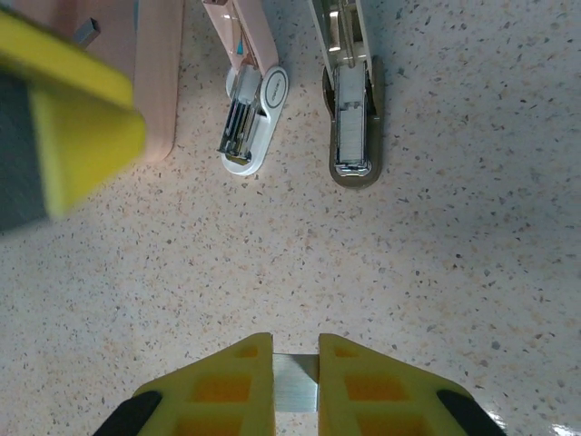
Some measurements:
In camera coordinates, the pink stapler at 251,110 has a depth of 20.3 cm.
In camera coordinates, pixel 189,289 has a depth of 23.9 cm.
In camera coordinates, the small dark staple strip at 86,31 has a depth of 28.2 cm.
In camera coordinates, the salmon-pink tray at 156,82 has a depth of 22.5 cm.
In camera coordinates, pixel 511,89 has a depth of 16.6 cm.
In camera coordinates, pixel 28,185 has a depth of 8.8 cm.
